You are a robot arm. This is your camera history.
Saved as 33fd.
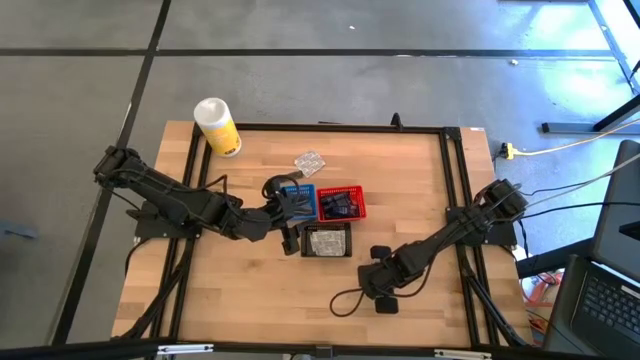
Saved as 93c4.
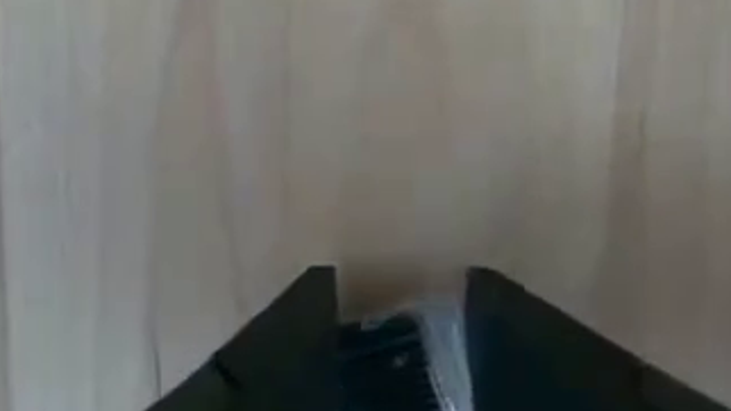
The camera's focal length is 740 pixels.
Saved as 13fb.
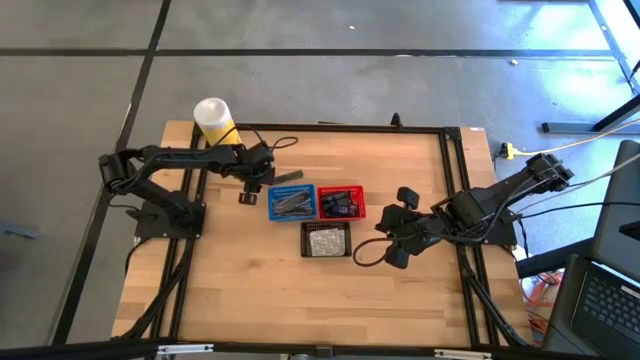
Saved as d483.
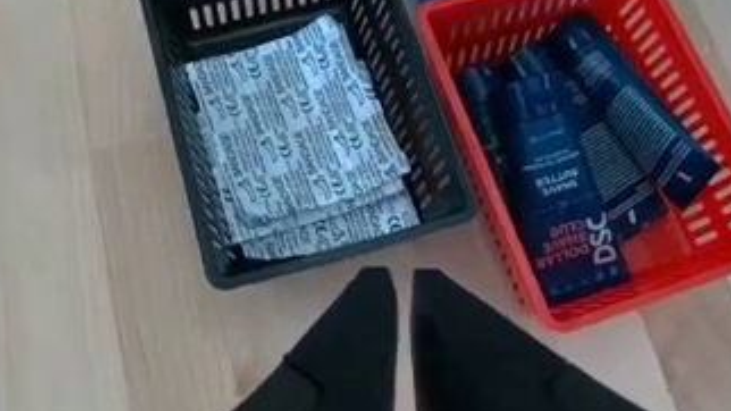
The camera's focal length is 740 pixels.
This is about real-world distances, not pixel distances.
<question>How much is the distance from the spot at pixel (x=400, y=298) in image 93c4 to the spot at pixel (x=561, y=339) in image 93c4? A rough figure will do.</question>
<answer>Looks like 3 cm.</answer>
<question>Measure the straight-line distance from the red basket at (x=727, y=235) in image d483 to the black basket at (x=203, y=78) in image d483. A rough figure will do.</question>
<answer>Around 25 cm, point to point.</answer>
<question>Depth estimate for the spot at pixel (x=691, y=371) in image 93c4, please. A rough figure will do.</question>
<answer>10 cm.</answer>
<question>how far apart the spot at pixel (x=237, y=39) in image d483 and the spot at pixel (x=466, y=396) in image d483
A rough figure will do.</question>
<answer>The distance is about 32 cm.</answer>
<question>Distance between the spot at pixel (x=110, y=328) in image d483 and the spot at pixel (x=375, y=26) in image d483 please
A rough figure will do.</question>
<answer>They're about 19 cm apart.</answer>
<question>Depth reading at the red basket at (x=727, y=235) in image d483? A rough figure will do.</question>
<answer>I'd say 33 cm.</answer>
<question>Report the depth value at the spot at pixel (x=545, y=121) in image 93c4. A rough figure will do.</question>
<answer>That's 10 cm.</answer>
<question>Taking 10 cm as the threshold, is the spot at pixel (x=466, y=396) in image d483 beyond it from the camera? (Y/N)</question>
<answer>N</answer>
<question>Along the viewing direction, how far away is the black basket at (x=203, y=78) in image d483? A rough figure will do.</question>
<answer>Roughly 35 cm from the viewpoint.</answer>
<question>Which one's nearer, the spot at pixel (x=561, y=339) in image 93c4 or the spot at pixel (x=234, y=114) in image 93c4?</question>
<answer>The spot at pixel (x=561, y=339) in image 93c4 is in front.</answer>
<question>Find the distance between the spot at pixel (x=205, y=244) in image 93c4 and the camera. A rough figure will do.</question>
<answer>The spot at pixel (x=205, y=244) in image 93c4 sits about 11 cm away.</answer>
